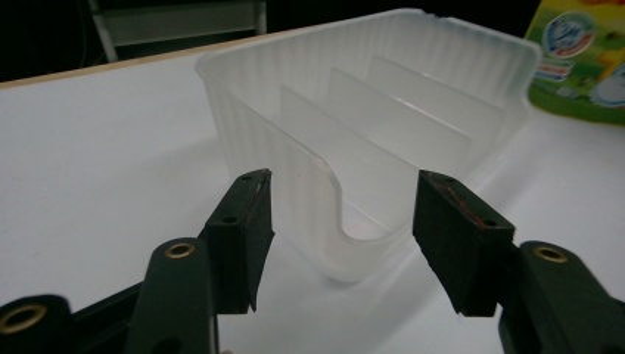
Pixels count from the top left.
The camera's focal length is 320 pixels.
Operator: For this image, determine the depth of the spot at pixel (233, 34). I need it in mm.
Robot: 1753 millimeters from the camera.
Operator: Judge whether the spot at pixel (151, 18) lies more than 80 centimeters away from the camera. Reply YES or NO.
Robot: YES
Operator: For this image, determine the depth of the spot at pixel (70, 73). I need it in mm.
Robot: It's roughly 349 millimeters from the lens.
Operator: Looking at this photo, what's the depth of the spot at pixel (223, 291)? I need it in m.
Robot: It's about 0.076 meters away.
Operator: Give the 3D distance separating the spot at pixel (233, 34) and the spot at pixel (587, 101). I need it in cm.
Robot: 173.6 centimeters or so.
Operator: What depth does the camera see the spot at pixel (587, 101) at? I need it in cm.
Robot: Close to 34.4 centimeters.
